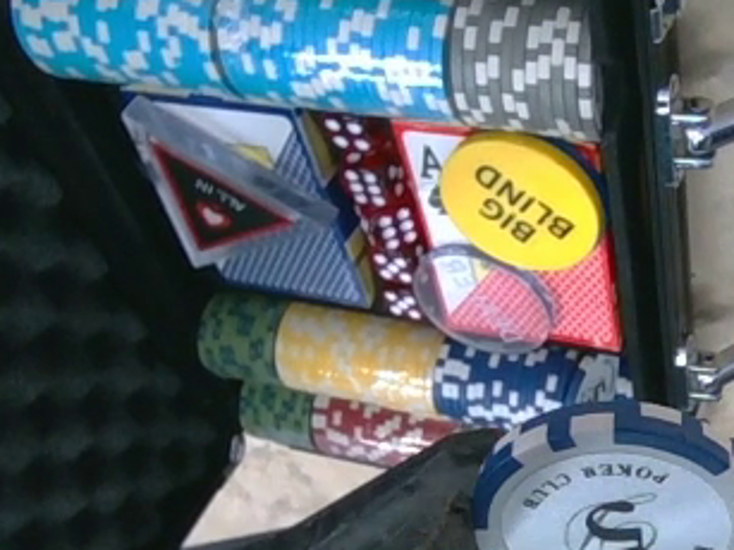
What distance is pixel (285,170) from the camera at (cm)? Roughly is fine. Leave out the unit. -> 36
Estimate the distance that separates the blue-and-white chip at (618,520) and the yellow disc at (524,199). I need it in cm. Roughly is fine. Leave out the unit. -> 18
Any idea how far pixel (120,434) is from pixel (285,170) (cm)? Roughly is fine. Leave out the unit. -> 15
